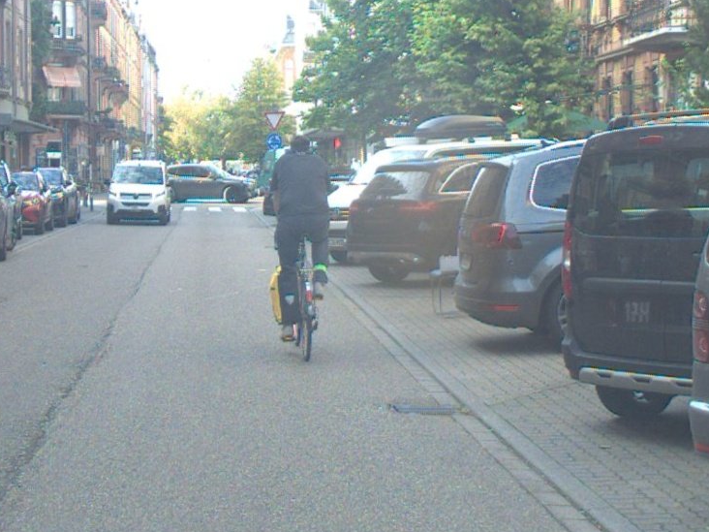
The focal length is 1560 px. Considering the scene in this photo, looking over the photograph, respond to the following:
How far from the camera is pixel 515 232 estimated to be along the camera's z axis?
1323cm

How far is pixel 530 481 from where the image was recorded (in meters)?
8.16

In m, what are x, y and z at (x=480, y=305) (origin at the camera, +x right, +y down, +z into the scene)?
(1.05, 0.31, 13.22)

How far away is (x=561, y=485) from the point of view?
8110mm

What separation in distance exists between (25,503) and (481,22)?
123 feet

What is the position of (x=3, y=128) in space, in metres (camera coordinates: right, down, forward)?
(-12.66, -4.70, 55.63)

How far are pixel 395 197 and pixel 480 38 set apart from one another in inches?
923

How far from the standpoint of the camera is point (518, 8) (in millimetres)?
43365

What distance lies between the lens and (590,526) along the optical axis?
285 inches

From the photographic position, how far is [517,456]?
889 centimetres

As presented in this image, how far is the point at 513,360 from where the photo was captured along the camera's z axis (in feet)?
42.2

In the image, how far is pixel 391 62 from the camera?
182 feet

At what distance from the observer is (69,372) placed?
39.6 ft

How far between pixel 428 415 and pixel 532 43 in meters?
33.5

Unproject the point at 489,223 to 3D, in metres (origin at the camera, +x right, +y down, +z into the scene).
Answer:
(1.15, -0.35, 13.43)

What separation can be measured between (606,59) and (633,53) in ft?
9.77
